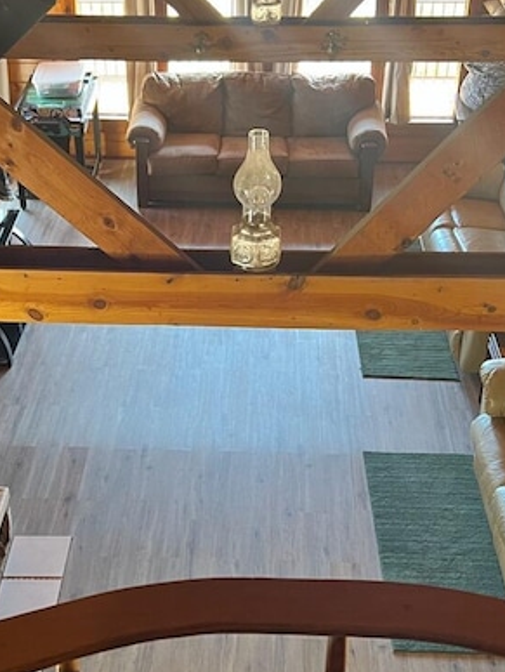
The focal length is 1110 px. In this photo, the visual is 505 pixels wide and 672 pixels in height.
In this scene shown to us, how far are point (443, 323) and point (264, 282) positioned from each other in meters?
0.52

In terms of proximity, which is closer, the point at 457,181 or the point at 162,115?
the point at 457,181

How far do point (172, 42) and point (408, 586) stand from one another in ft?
12.2

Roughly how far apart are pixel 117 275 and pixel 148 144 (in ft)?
19.2

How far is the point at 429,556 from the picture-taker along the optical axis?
5.60m

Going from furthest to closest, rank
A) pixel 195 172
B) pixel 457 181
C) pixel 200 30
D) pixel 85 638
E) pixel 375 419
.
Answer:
pixel 195 172 → pixel 375 419 → pixel 200 30 → pixel 457 181 → pixel 85 638

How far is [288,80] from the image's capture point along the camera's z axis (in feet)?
30.6

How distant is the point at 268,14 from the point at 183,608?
150 inches

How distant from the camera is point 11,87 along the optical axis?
1006 centimetres

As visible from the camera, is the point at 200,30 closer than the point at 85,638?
No

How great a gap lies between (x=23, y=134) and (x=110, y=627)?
71.5 inches

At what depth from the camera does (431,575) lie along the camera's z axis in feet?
18.0

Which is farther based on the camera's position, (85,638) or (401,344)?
(401,344)

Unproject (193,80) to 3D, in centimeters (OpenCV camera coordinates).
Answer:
(-49, -210, 928)

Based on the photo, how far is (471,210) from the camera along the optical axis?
8.09 m

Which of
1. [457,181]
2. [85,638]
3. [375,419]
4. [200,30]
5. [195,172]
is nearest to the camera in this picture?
[85,638]

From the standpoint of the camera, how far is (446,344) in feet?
24.5

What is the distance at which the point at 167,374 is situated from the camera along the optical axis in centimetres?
708

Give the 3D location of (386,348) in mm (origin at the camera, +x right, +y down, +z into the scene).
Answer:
(887, 85, 7452)

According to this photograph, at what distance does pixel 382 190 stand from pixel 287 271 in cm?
671

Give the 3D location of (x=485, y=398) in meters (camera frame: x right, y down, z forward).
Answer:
(1.22, 0.33, 5.91)

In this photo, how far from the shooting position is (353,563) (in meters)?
5.54

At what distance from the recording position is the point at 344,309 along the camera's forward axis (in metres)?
3.15
